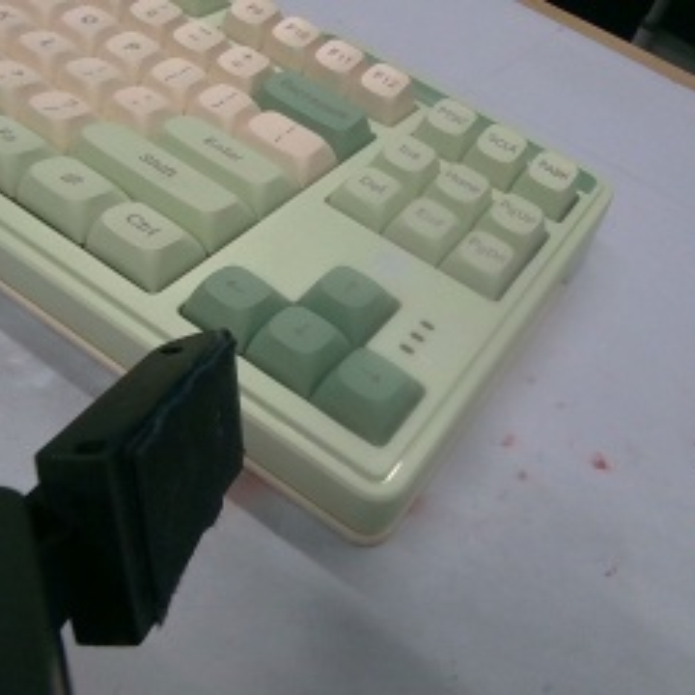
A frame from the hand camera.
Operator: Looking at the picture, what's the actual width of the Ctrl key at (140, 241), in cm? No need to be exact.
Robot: Probably around 2 cm.
